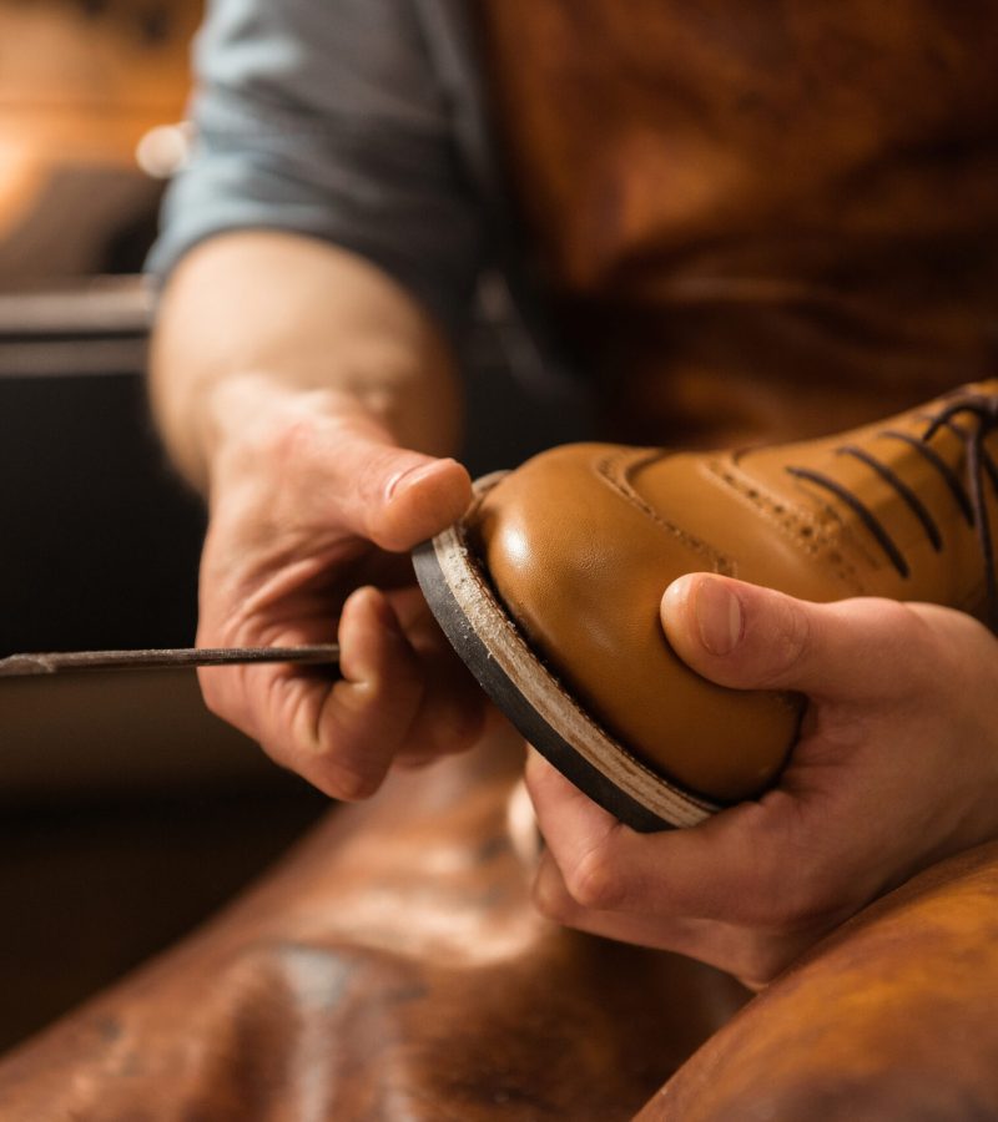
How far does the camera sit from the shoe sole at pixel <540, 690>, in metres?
0.452
